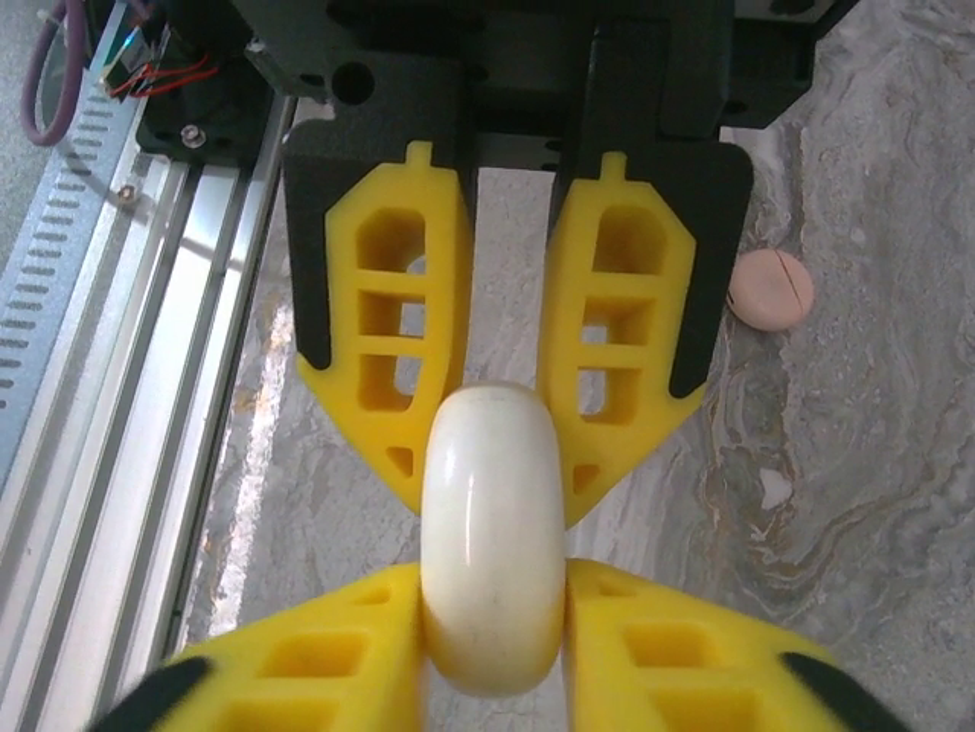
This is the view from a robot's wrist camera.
[request] What forward distance along the tool axis separates the fingertips from the pink round disc located at [770, 293]? [inches] Number only.
[reply] 10
[request] sideways offset the pink round disc located at [770, 293] vs gripper
[inches] Number only. Count right as positive.
[reply] 6
